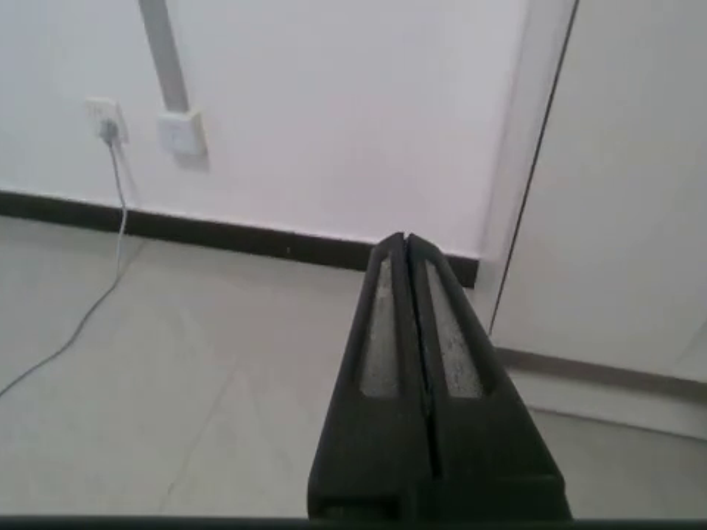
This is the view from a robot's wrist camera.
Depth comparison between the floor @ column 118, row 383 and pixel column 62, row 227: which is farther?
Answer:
pixel column 62, row 227
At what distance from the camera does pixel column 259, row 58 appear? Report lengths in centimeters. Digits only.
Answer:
66.6
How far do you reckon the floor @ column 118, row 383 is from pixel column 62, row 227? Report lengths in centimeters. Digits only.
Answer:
39.3
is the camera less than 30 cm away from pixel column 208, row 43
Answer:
no
